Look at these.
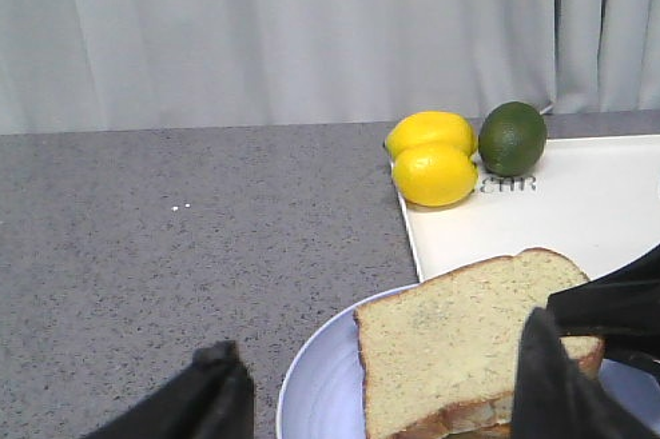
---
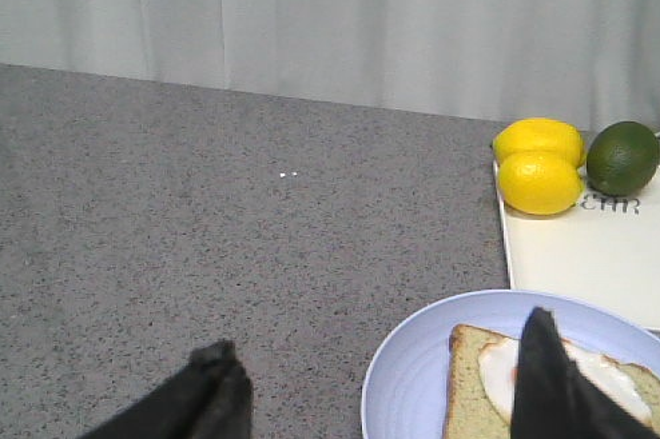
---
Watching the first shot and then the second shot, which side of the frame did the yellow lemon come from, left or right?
Left.
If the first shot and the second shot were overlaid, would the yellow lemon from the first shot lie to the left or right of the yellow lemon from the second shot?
Left.
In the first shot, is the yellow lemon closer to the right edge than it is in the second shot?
No.
